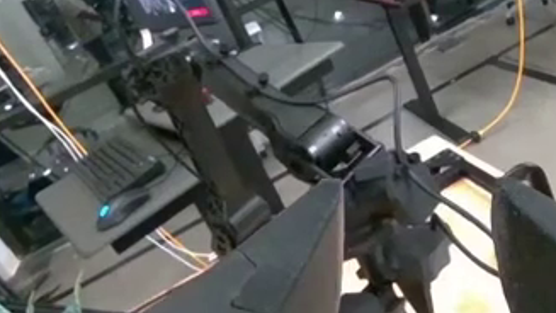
pixel (153, 254) / pixel (548, 298) distance (feet) ... 10.8
closer: pixel (143, 249) or pixel (255, 113) ... pixel (255, 113)
pixel (167, 198) depth estimate (feet) ... 4.2
distance between pixel (167, 198) and pixel (143, 249) (feet) ... 7.2
est. distance pixel (454, 123) to pixel (255, 113) (feet) ... 8.2
